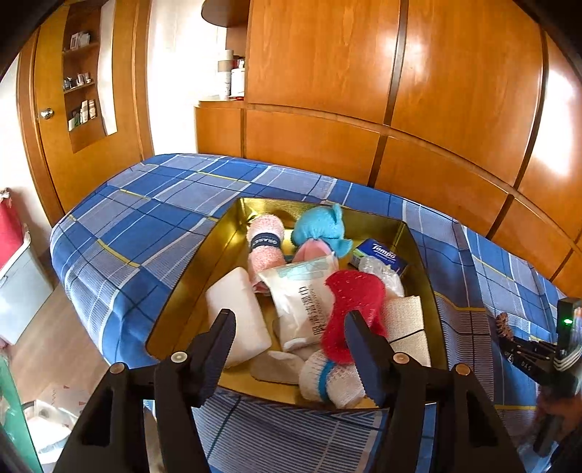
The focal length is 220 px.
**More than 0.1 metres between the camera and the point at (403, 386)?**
no

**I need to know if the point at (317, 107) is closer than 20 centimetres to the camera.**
no

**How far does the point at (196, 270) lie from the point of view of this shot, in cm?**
24.2 centimetres

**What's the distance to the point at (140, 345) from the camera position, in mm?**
194 millimetres

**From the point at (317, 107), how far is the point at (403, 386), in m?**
0.562 metres

